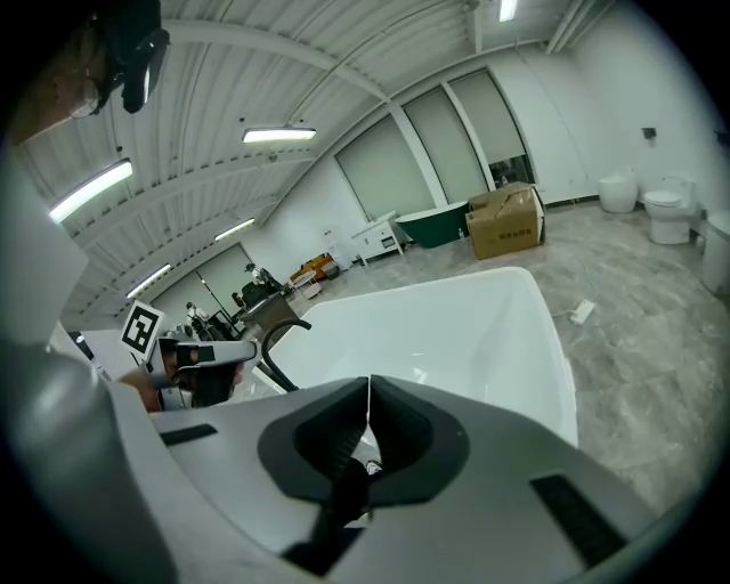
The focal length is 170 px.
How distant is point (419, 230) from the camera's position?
2758 millimetres

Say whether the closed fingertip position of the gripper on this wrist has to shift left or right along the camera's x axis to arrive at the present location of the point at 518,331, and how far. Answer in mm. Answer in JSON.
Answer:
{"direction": "right", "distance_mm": 585}

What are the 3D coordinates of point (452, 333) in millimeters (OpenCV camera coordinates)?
(446, 217, 854)

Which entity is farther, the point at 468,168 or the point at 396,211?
the point at 396,211

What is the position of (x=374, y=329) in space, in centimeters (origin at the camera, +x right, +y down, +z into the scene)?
(4.0, 24.2, 113.8)

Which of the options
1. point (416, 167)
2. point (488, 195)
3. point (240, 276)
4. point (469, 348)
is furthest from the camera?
point (240, 276)

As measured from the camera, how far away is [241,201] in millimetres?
3506

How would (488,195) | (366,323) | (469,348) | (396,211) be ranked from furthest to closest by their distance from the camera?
(396,211) → (488,195) → (366,323) → (469,348)

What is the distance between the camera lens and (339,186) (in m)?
3.653

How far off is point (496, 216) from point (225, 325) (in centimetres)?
630.1

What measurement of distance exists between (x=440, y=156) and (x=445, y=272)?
2.288 meters

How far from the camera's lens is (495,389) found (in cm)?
60.4

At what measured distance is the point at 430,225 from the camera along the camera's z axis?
8.439 ft

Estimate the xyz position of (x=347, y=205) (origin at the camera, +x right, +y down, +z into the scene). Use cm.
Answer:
(-51.4, -209.9, 386.2)

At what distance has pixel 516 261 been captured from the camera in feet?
4.661

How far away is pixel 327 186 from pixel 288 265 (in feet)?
11.486

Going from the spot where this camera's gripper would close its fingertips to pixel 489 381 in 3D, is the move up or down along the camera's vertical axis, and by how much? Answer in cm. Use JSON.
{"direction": "down", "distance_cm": 36.4}

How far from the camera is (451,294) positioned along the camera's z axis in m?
0.773

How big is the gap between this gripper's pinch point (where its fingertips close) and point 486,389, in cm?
86.9

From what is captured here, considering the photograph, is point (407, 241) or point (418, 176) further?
point (407, 241)

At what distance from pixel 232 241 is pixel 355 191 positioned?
4.531 metres

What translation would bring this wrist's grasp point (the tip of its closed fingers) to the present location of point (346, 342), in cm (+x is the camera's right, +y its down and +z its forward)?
(-17.8, 35.6, 126.9)

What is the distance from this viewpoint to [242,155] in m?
2.016

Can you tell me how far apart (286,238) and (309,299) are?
2.752m

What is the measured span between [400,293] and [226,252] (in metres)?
6.350

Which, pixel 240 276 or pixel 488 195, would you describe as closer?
pixel 488 195

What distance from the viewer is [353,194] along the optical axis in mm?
3635
